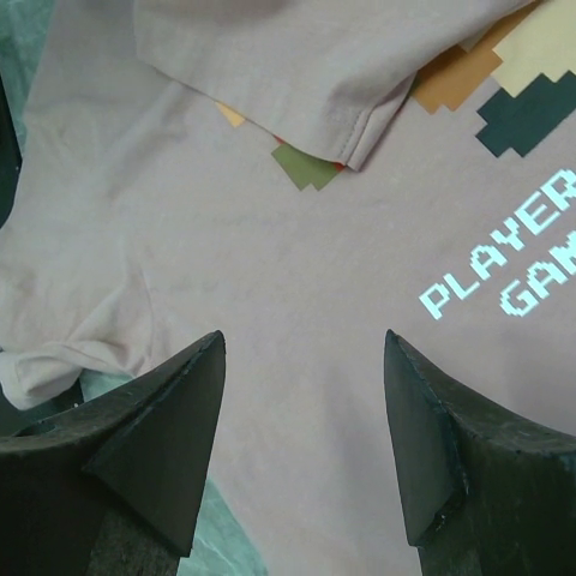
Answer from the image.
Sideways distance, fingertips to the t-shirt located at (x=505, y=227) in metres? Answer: 0.082 meters to the right, more or less.
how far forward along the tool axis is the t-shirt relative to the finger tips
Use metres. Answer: That'd be 0.062 meters.
